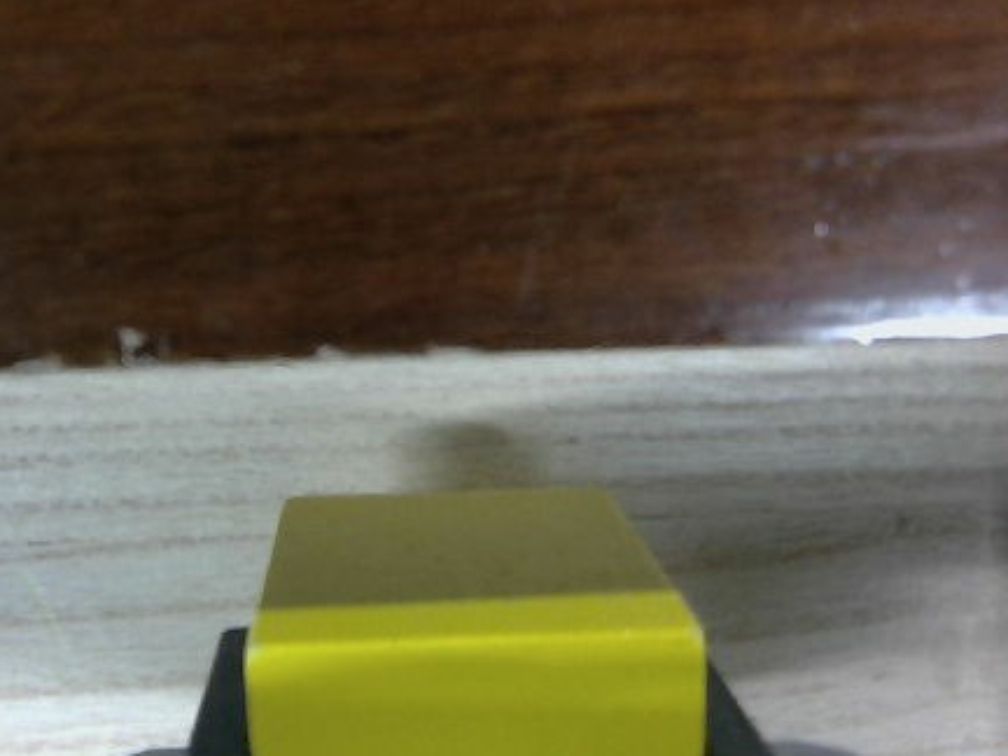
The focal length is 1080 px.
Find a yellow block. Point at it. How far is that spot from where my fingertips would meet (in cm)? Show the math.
Where the fingertips would meet: at (453, 685), depth ≈ 16.0 cm
Yellow block: at (474, 666), depth ≈ 12.1 cm
Ahead = object depth - fingertip depth = 12.1 - 16.0 = -3.9 cm
Right of the fingertips ≈ -0.1 cm
Down from the fingertips ≈ -1.6 cm
Total distance = √(ahead² + right² + down²) = √((-3.9)² + (-0.1)² + (-1.6)²) = 4.2 cm
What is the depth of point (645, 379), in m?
0.190
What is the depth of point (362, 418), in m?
0.191
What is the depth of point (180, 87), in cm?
10.0
